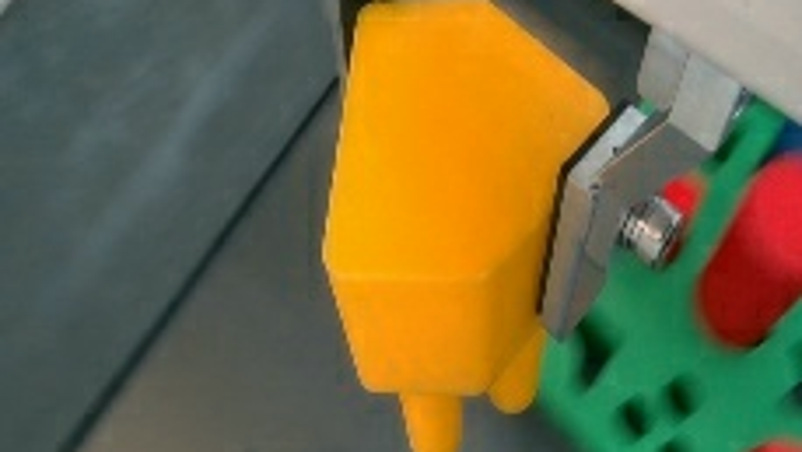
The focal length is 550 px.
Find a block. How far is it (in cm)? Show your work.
Position in the image: (460, 124)
Edges: (330, 200), (540, 255)
Apparent span = sqrt((540 - 330)^2 + (255 - 200)^2) = 217 px
Actual span: about 4.5 cm
Depth = focal length * actual span / apparent span = 550 * 4.5 / 217 = 11.4 cm
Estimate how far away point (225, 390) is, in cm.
47.7
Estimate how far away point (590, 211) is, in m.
0.109
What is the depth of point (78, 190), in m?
0.463
